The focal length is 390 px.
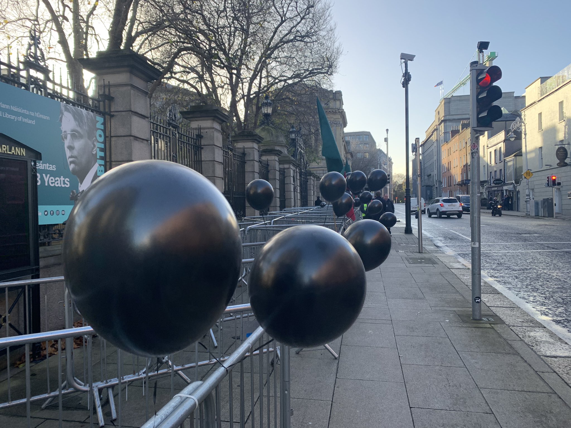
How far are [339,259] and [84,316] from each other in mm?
995

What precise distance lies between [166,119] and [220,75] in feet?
38.5

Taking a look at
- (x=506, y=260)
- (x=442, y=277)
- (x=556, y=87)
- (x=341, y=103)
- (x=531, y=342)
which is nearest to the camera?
(x=531, y=342)

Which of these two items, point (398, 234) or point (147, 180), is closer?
point (147, 180)

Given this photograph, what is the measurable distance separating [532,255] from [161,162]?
12.6m

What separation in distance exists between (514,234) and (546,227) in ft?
16.4

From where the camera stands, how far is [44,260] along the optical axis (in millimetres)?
4961

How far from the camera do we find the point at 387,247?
4047 mm

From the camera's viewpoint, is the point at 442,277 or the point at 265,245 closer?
the point at 265,245

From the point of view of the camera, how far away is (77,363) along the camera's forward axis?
13.9 feet

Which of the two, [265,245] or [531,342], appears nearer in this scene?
[265,245]

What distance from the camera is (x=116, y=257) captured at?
3.58 feet

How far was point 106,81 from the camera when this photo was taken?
21.0ft

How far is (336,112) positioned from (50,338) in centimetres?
5622

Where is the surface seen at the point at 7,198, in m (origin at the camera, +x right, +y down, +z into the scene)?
(-2.97, -0.17, 4.14)

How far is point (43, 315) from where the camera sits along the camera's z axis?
4820mm

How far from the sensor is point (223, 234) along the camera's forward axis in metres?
1.22

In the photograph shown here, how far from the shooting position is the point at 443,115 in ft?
261

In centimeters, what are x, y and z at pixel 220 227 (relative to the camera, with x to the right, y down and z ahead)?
(-20, 4, 122)

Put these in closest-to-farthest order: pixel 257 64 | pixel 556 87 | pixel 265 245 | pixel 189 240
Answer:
pixel 189 240
pixel 265 245
pixel 257 64
pixel 556 87

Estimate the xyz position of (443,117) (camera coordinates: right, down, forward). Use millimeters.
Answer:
(32365, -19796, 79375)

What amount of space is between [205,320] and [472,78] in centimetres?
572

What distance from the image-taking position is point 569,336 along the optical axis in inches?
191
